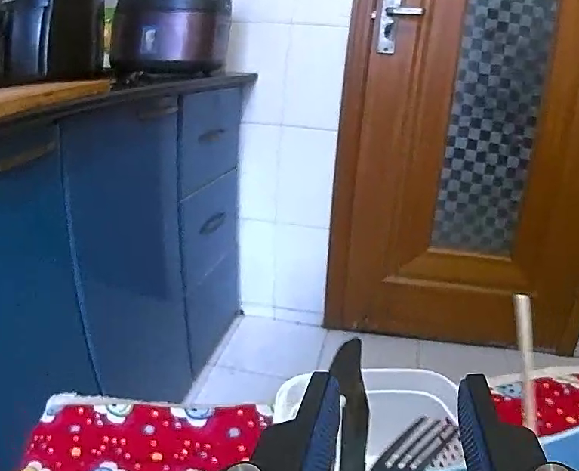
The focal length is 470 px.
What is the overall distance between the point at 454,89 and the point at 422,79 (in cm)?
9.3

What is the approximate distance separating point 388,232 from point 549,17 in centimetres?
78.8

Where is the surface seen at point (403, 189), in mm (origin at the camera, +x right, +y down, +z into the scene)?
(322, -133, 1301)

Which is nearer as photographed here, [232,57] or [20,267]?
[20,267]

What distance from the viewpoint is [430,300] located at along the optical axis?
139.1 cm

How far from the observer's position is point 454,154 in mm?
1239

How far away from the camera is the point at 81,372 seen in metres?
0.728

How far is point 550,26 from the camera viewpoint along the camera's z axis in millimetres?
1046

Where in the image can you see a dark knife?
(352, 426)

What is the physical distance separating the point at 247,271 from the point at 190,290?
1.283 ft

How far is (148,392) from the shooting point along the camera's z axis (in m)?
0.978

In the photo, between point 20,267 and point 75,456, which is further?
point 20,267

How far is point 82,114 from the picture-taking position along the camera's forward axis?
656 mm

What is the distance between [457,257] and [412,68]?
57.5cm

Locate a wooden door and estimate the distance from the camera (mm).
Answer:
(499,49), 1108 mm

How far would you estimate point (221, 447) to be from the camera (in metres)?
0.350

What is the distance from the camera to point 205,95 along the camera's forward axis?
1.084 meters

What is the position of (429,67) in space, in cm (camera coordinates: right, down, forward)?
(36.0, -46.0, 116.6)

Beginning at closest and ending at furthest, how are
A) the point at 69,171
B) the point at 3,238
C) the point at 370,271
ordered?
the point at 3,238
the point at 69,171
the point at 370,271
